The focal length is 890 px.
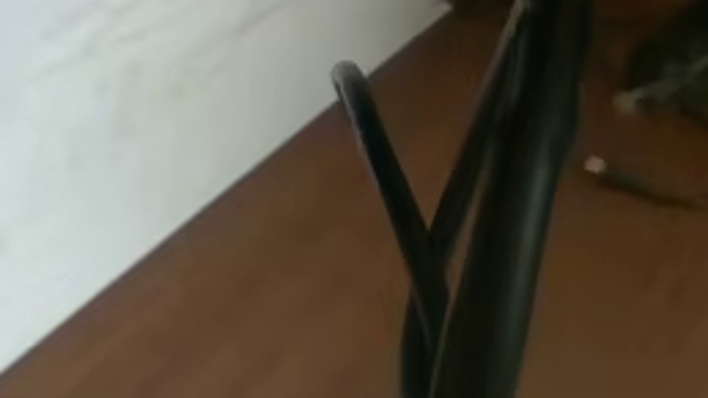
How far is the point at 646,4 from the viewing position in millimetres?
842

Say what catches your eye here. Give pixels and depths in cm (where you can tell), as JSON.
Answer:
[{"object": "white wall", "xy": [1, 56], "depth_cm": 41.2}, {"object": "cables", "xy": [509, 193]}]

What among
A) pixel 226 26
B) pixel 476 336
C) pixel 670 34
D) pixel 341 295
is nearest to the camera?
pixel 476 336

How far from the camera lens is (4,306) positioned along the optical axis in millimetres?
512

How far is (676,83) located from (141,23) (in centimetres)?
37.6

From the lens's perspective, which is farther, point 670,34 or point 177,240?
point 177,240

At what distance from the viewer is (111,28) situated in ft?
1.507

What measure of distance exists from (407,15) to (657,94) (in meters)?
0.602

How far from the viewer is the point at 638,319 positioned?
23.29 inches

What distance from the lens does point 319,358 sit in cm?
56.1

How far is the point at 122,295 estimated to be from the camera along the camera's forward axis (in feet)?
1.907

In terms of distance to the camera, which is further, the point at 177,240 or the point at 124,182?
the point at 177,240

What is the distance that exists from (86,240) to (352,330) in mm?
168

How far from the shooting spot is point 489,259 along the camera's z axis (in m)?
0.075

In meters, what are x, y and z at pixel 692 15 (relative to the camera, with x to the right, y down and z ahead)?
(0.054, -0.029, 0.136)

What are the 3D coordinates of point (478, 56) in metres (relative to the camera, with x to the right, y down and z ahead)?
(0.110, -0.124, 0.763)

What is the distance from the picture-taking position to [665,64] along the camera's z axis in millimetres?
142

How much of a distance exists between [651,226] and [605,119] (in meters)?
0.117
